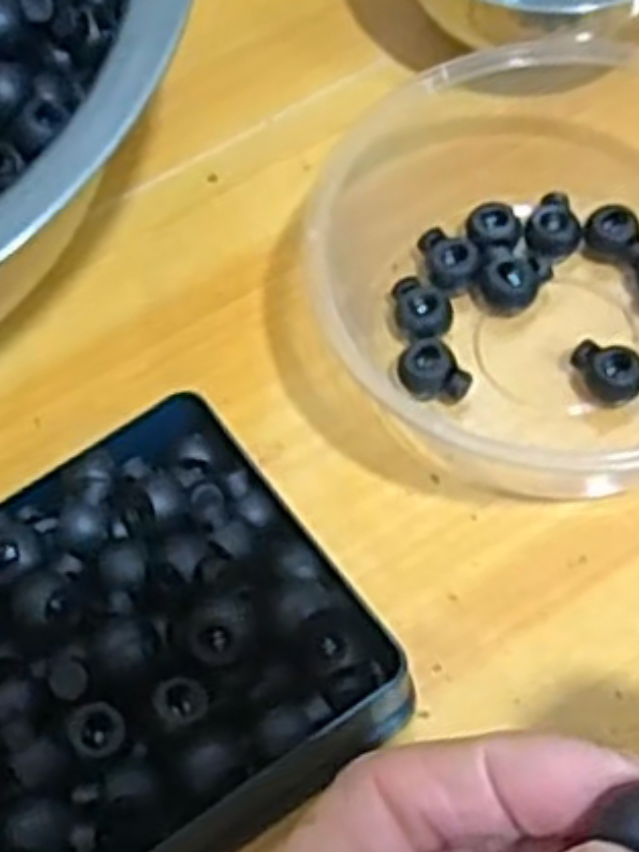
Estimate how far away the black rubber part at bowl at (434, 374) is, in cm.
38.7
